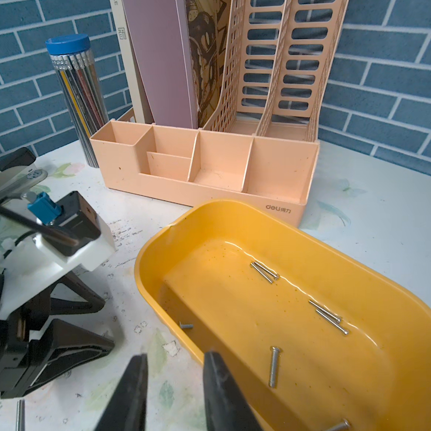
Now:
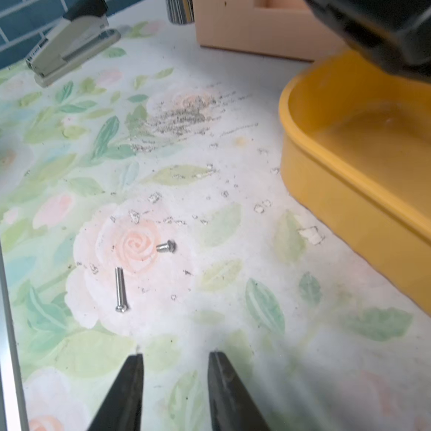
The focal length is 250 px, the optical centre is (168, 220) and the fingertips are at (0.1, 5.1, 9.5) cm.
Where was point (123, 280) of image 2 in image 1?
[24, 411]
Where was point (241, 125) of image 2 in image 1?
[131, 257]
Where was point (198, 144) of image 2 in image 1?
[98, 275]
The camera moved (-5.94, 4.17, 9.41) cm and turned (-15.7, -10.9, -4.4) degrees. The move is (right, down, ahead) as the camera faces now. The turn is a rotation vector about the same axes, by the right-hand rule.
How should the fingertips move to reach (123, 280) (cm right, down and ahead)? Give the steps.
Same point in image 1: (24, 411)
Lens distortion: small
Without the rotation = (24, 411) rotated by (15.7, 10.9, 4.4) degrees = (87, 302)
Shift in x = 87 - 123 = -36 px
Pixels from centre = 87 - 168 = -81 px
Depth = (focal length × move right - pixels from centre × move ahead) / shift = (250 × (-5.94) - (-81) × 9.41) / (-36) = (-1485 - (-762.21)) / (-36) = -722.79 / (-36) = 20.1 cm
Right of the camera ≈ -3.6 cm
Down from the camera ≈ 4.4 cm
From the fingertips = (right, down, depth) - fingertips = (-3.6, 4.4, 20.1) - (0.1, 5.1, 9.5) = (-3.7, -0.7, 10.6) cm
Would the fingertips close on that exact spot? no
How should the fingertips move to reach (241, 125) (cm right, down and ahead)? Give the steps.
Same point in image 1: (131, 257)
Lens distortion: small
Without the rotation = (131, 257) rotated by (15.7, 10.9, 4.4) degrees = (179, 187)
Shift in x = 179 - 241 = -62 px
Pixels from centre = 179 - 168 = 11 px
Depth = (focal length × move right - pixels from centre × move ahead) / shift = (250 × (-5.94) - 11 × 9.41) / (-62) = (-1485 - 103.51) / (-62) = -1588.51 / (-62) = 25.6 cm
Right of the camera ≈ 7.4 cm
Down from the camera ≈ -9.0 cm
From the fingertips = (right, down, depth) - fingertips = (7.4, -9.0, 25.6) - (0.1, 5.1, 9.5) = (7.3, -14.1, 16.1) cm
Would the fingertips close on that exact spot? no
